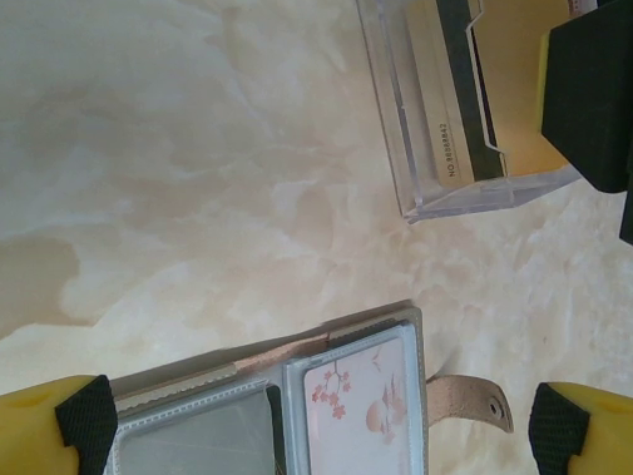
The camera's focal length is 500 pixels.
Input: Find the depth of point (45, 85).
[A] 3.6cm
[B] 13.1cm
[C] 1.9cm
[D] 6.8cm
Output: B
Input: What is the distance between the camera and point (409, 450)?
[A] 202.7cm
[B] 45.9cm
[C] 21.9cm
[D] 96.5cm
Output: C
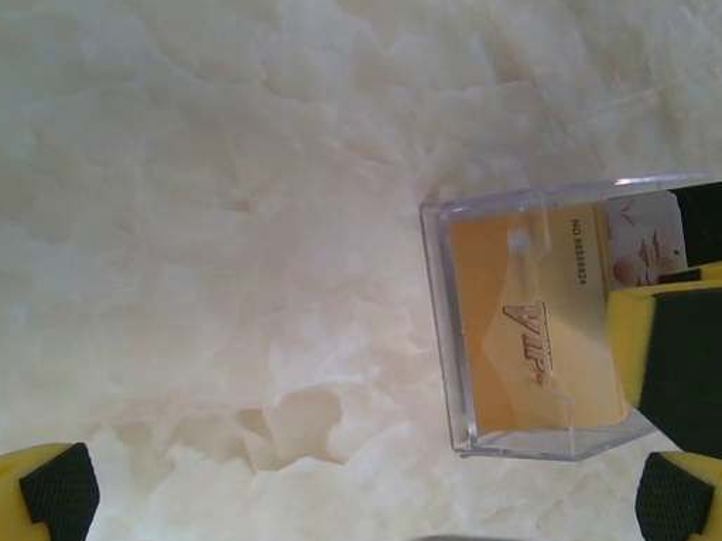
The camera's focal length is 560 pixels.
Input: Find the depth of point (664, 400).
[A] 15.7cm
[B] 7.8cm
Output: A
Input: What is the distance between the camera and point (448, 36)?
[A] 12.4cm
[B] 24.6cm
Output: B
